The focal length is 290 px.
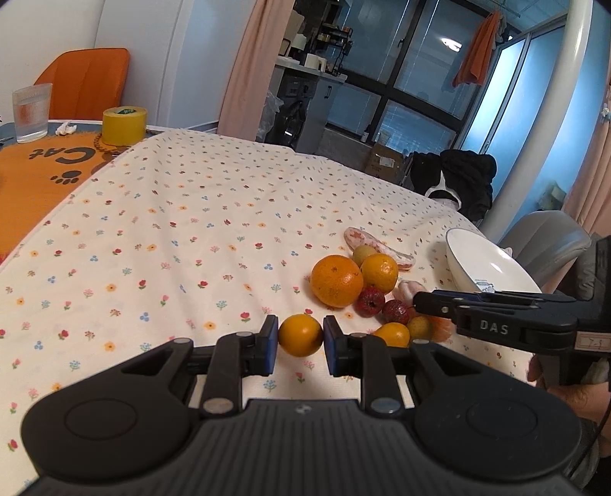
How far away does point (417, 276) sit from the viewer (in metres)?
0.312

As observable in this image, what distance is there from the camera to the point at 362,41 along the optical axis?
2247 millimetres

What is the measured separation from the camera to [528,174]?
1002 mm

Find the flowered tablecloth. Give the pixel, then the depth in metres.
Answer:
(190, 236), 0.247 metres

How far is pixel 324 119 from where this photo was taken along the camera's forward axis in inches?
98.61

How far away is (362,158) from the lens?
2.660 meters

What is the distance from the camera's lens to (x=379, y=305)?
9.12 inches

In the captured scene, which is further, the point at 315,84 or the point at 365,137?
the point at 365,137

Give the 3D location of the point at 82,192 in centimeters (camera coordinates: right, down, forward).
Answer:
(-23.8, -6.1, 23.3)

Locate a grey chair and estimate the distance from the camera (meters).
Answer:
(547, 236), 0.890 meters

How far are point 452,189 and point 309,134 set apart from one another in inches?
60.07

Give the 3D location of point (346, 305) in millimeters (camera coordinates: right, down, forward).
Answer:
(33, 46, 226)

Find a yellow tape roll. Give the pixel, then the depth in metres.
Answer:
(124, 125), 0.346 metres

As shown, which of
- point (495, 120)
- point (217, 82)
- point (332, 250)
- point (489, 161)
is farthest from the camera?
point (495, 120)

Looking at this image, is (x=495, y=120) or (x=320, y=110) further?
(x=320, y=110)

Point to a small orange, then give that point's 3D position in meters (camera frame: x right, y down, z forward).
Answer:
(299, 335), at (-0.003, 0.043, 0.136)

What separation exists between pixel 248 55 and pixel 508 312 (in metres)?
1.226

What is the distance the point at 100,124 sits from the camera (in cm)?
39.6

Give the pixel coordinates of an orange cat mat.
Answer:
[44,163]

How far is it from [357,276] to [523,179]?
4.306 feet

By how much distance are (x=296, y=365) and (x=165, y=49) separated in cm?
97.7

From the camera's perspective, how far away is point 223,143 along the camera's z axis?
463mm
